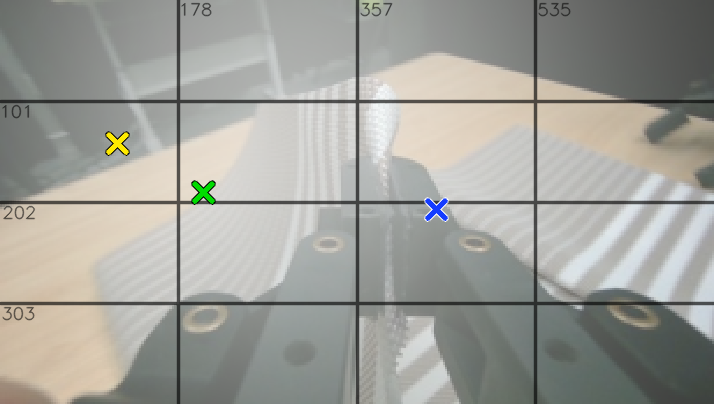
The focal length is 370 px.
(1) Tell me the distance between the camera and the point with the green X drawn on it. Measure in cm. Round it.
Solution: Roughly 38 centimeters from the viewpoint.
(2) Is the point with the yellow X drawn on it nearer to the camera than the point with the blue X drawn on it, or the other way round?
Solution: The point with the blue X drawn on it.
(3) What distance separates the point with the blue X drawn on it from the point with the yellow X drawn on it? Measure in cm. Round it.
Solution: The distance is about 225 centimeters.
